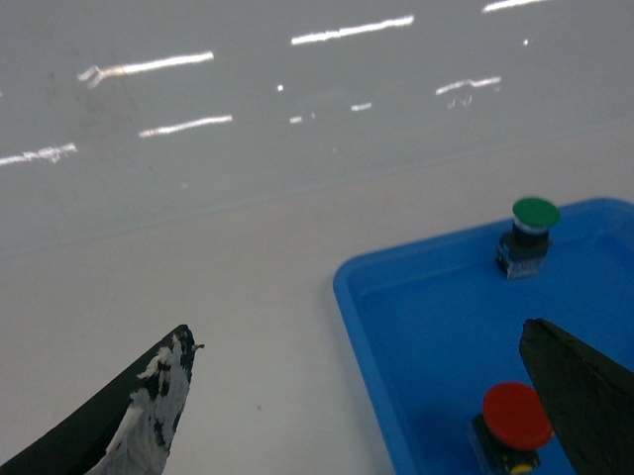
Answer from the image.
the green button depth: 34.1 centimetres
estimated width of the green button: 3.8 centimetres
